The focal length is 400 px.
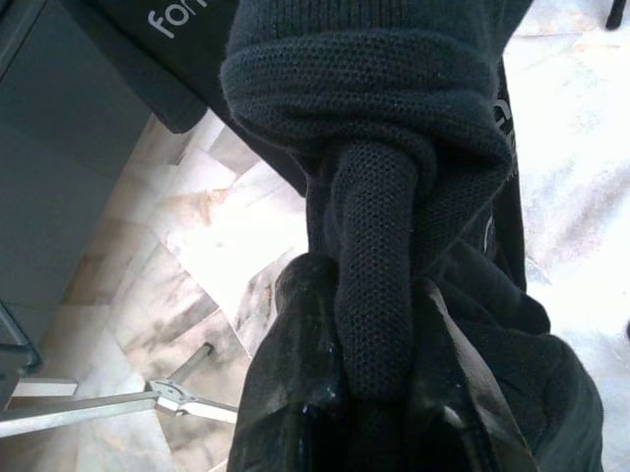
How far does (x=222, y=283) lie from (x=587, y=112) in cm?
93.0

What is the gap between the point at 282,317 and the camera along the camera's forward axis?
0.231ft

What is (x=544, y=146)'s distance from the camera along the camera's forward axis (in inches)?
32.26

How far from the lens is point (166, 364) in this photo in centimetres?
108.8

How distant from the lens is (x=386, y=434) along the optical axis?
58 millimetres

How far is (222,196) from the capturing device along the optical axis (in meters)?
1.21

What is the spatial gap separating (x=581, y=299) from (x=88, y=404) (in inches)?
31.06

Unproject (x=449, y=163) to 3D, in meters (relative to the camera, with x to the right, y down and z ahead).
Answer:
(0.023, -0.013, 0.071)

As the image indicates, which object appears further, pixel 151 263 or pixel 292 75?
pixel 151 263

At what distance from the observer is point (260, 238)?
1.07m

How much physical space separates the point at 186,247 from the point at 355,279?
1.22 meters

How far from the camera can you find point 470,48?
2.67 inches

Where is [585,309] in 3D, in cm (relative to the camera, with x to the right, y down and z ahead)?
(45.8, 12.7, 69.2)

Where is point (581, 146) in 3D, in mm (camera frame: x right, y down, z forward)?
(515, -178, 789)

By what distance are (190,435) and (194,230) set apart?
22.17 inches

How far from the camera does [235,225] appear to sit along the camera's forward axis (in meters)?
1.13

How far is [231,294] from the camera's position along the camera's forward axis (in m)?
1.06

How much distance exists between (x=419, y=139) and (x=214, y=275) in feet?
3.61

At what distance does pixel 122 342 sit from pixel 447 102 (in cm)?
134.1

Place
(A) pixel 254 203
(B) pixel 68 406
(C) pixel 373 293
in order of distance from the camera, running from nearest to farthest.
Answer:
(C) pixel 373 293 < (B) pixel 68 406 < (A) pixel 254 203

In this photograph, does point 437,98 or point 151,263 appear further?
point 151,263

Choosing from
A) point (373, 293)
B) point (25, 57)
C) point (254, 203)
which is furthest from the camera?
point (254, 203)

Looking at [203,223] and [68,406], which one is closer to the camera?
[68,406]
